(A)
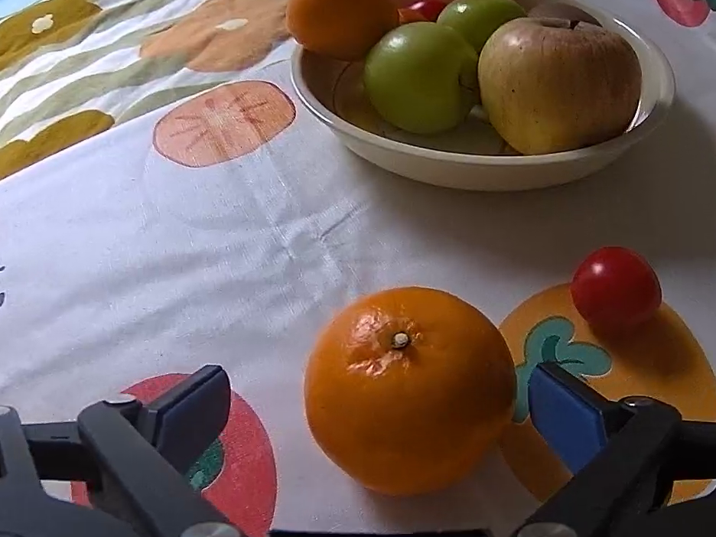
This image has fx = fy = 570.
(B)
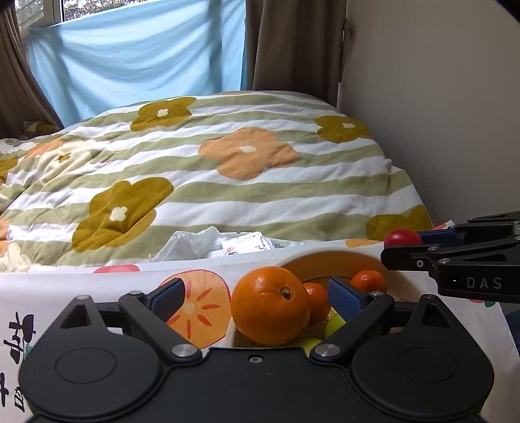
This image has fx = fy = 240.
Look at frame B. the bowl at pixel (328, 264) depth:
8.9 inches.
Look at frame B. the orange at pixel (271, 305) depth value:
6.0 inches.
